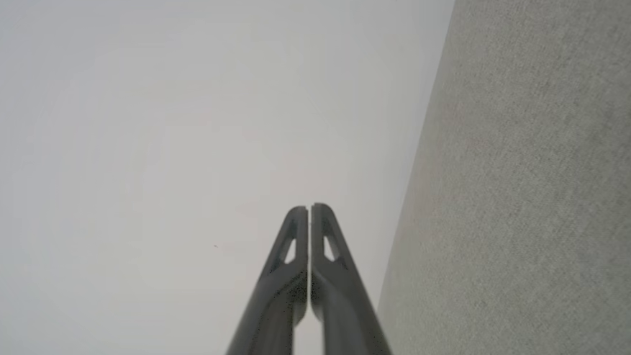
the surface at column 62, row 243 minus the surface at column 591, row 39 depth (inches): 17
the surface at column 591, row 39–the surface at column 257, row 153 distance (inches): 18
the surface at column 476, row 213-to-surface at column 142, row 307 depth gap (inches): 16
